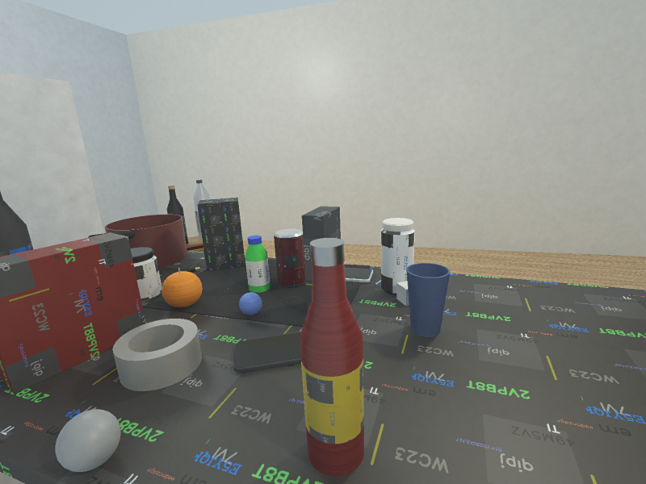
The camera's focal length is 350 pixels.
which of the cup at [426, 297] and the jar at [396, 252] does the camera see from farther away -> the jar
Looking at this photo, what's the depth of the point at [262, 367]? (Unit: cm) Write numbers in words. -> fifty-one centimetres
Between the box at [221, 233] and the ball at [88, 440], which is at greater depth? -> the box
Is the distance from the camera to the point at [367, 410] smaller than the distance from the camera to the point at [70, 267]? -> yes
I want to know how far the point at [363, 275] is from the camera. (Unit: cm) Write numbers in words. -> eighty-two centimetres
